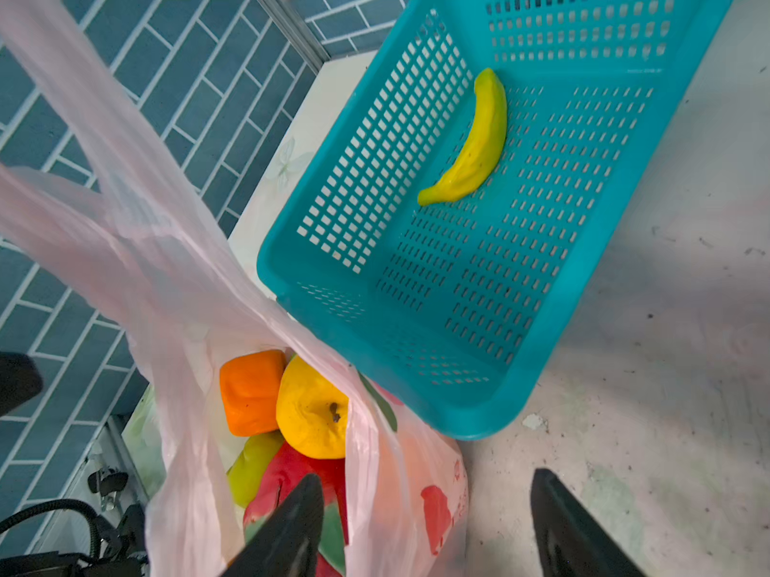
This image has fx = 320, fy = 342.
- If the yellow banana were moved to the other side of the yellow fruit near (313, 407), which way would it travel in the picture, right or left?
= left
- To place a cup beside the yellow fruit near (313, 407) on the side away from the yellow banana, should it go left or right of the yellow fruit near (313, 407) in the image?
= left
